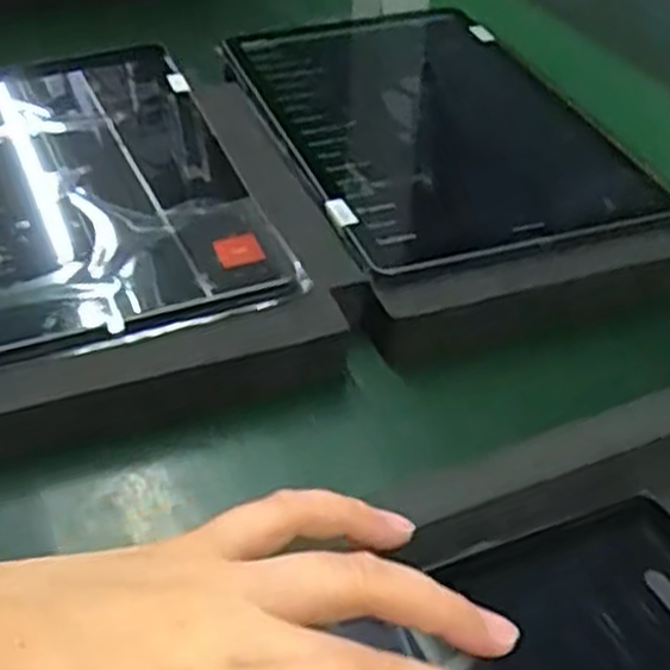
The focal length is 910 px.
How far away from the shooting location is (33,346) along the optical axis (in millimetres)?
372

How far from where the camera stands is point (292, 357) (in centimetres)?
39.2

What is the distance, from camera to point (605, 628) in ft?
0.969

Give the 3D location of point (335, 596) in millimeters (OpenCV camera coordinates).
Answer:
(0, 65, 223)

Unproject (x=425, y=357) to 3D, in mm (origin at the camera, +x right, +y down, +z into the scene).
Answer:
(42, 11, 424)

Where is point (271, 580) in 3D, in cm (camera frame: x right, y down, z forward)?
(-1.6, 6.1, 22.4)

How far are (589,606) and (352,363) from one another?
152 millimetres

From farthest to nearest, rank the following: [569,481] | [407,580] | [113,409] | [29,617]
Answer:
[113,409], [569,481], [407,580], [29,617]

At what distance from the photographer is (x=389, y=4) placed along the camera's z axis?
0.662 m

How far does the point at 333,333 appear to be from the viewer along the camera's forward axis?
39.6 centimetres

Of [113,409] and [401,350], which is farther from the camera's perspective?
[401,350]

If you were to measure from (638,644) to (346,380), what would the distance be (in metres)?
0.169

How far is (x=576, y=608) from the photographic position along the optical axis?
30.0 centimetres

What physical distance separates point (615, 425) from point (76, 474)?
0.221m

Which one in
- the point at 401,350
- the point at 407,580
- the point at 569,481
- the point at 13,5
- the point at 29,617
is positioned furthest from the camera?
the point at 13,5

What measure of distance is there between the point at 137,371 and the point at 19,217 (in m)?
0.116

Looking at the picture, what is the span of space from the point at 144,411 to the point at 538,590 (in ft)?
0.572

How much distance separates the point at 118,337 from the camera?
381 millimetres

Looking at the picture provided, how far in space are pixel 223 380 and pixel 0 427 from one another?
9.2 centimetres

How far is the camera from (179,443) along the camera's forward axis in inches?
15.59

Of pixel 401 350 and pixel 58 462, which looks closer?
pixel 58 462

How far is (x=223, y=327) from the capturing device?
0.397 metres
